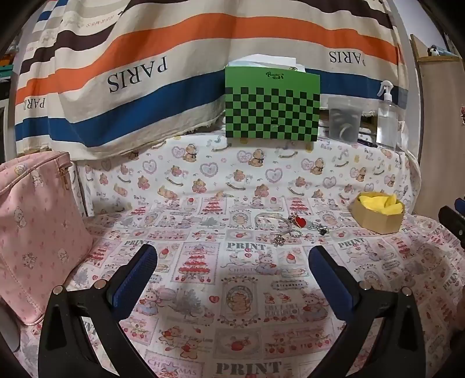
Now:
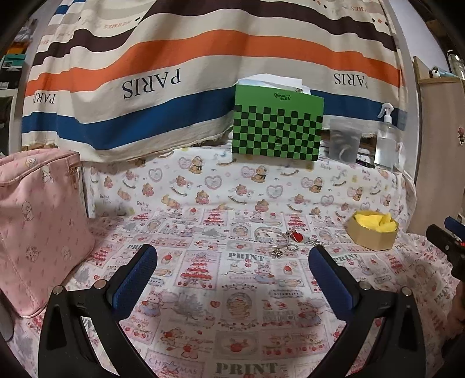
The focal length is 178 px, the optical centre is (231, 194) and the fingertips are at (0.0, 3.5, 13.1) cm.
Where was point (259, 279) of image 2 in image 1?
[260, 270]
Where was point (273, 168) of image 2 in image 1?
[271, 151]
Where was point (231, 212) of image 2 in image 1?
[230, 199]
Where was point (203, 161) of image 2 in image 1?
[197, 148]
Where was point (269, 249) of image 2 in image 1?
[270, 236]
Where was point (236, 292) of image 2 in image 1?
[236, 285]
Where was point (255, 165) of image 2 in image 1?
[252, 148]
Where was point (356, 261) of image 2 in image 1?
[363, 246]
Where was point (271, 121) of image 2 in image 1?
[265, 102]
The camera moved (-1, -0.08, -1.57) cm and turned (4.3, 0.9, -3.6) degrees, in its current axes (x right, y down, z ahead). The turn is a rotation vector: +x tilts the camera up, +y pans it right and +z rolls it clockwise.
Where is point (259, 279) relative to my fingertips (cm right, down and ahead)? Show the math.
Match in image 1: (260, 270)
Lens distortion: small
With the camera's turn undone = (260, 270) rotated by (-4.3, -0.9, 3.6) degrees = (253, 288)
Disparity in y = 288 - 279 = 9 px, too small to triangulate
Estimated depth: about 21.2 cm
Right of the camera: about 3.6 cm
Down from the camera: about 11.2 cm
Offset = (right, down, depth) - fingertips = (3.6, 11.2, 21.2) - (0.0, 3.5, 13.1) = (3.6, 7.7, 8.1) cm
Between the fingers? no
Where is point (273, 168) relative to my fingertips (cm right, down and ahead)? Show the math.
Match in image 1: (271, 151)
Lens distortion: small
With the camera's turn undone = (271, 151) rotated by (-4.3, -0.9, 3.6) degrees = (270, 167)
Disparity in x = 270 - 273 = -3 px, too small to triangulate
Estimated depth: about 36.2 cm
Right of the camera: about 8.9 cm
Down from the camera: about -5.4 cm
Offset = (right, down, depth) - fingertips = (8.9, -5.4, 36.2) - (0.0, 3.5, 13.1) = (8.9, -8.9, 23.1) cm
Between the fingers? no
